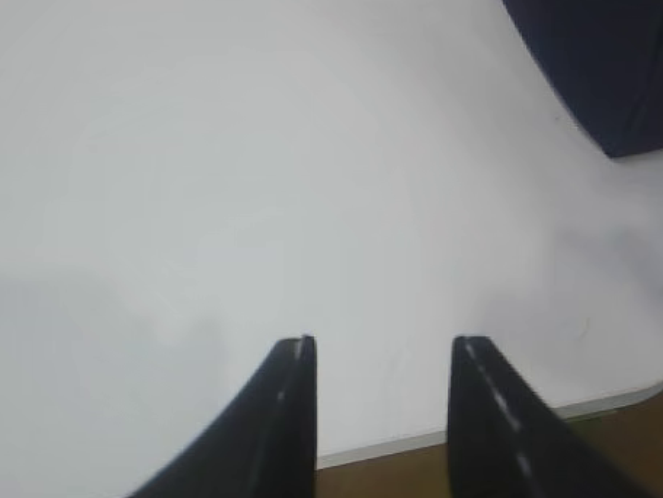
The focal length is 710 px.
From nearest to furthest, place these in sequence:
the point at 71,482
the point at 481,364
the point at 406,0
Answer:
the point at 481,364 < the point at 71,482 < the point at 406,0

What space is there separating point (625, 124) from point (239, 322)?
0.774 feet

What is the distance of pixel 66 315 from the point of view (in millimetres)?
409

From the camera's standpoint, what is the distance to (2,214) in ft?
1.50

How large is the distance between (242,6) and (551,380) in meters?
0.36

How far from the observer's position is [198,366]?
380 mm

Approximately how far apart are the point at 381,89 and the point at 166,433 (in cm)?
25.2

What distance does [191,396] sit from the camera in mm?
372

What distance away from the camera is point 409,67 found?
48.2cm

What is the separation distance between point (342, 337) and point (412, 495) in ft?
0.27

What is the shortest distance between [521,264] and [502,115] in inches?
4.41

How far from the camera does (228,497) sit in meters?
0.07

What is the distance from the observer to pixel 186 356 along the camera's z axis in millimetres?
384

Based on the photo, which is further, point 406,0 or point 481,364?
point 406,0

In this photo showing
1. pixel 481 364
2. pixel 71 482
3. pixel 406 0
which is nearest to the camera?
pixel 481 364

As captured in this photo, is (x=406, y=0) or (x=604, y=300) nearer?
(x=604, y=300)

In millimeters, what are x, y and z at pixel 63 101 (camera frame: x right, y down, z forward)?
(-188, -104, 510)

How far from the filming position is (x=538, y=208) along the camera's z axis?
403mm

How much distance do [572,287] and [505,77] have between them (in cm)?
16.3

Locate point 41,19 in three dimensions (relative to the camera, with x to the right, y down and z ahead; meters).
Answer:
(-0.226, -0.179, 0.566)

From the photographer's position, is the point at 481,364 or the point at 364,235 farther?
the point at 364,235

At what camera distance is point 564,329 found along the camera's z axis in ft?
1.18

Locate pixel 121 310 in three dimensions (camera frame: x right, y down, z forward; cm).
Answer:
(-11.5, 3.4, 40.6)
